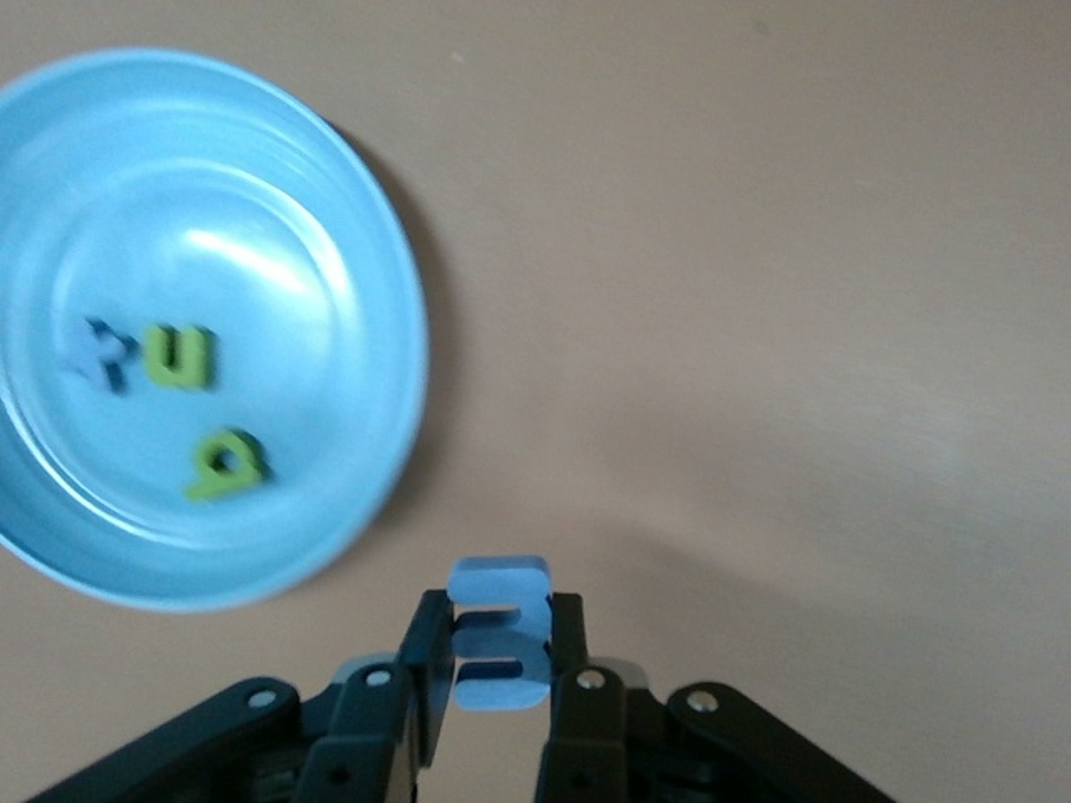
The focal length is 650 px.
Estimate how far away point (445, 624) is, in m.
0.149
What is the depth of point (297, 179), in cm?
23.7
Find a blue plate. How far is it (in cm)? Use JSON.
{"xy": [176, 196], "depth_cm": 24.6}
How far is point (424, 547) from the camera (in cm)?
25.8
